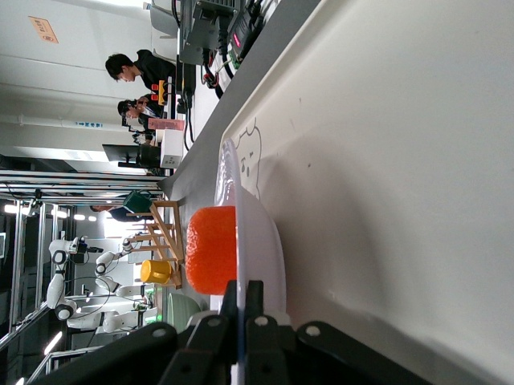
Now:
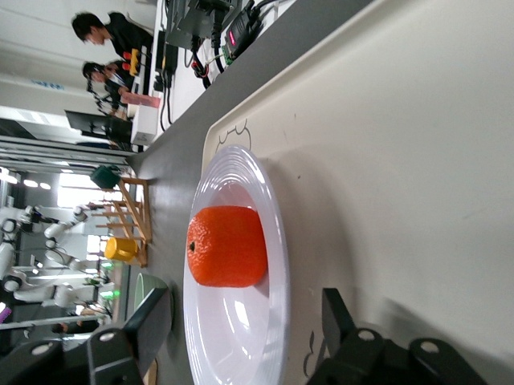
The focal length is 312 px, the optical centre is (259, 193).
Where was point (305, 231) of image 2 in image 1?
[320, 225]
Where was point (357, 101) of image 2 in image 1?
[363, 63]
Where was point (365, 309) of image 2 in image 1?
[395, 310]
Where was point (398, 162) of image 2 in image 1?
[418, 120]
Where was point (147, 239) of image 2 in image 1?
[179, 259]
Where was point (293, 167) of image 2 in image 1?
[302, 156]
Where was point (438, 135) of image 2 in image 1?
[464, 72]
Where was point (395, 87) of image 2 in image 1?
[404, 33]
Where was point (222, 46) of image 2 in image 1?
[229, 52]
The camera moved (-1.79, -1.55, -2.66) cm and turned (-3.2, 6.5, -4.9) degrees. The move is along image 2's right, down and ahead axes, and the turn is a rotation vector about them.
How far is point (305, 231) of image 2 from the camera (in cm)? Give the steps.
In image 1: (320, 225)
Lens distortion: small
Without the rotation = (320, 225) rotated by (3.2, -6.5, 4.9) degrees = (282, 211)
Disparity in x = 282 - 305 = -23 px
Pixels from centre = 282 - 259 = 23 px
Depth = (focal length * move right - pixels from centre * move ahead) / disparity = (312 * (-1.79) - 23 * (-2.66)) / (-23) = (-558.48 - (-61.18)) / (-23) = -497.3 / (-23) = 21.6 cm
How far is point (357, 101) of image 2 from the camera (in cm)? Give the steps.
In image 1: (363, 63)
Lens distortion: small
Without the rotation = (363, 63) rotated by (3.2, -6.5, 4.9) degrees = (338, 55)
Disparity in y = 55 - 101 = -46 px
Pixels from centre = 55 - 193 = -138 px
Depth = (focal length * move down - pixels from centre * move ahead) / disparity = (312 * (-1.55) - (-138) * (-2.66)) / (-46) = (-483.6 - 367.08) / (-46) = -850.68 / (-46) = 18.5 cm
